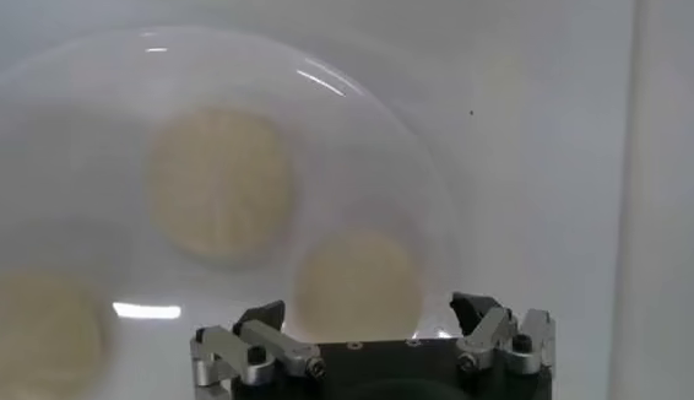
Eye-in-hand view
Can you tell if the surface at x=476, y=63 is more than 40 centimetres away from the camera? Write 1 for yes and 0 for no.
0
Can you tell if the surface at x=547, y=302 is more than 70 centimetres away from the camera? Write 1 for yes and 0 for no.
0
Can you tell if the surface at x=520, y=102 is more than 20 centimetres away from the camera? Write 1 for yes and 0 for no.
1
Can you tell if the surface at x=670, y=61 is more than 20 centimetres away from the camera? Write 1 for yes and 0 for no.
1
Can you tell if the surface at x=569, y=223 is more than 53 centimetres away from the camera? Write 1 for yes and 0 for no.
0
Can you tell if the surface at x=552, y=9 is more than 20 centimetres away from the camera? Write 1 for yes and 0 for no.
1
